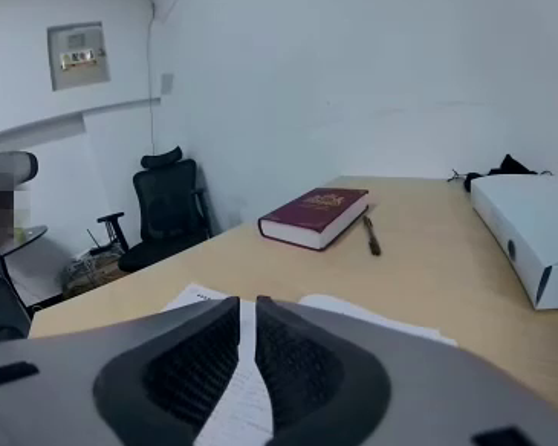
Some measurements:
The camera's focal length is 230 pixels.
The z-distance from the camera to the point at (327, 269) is 363 mm.
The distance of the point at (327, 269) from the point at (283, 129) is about 772 mm.
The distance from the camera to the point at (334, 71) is 691 mm.
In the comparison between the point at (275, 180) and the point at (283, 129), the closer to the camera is the point at (283, 129).
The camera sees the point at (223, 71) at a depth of 1047 mm.
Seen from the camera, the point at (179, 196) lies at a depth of 1525 mm.
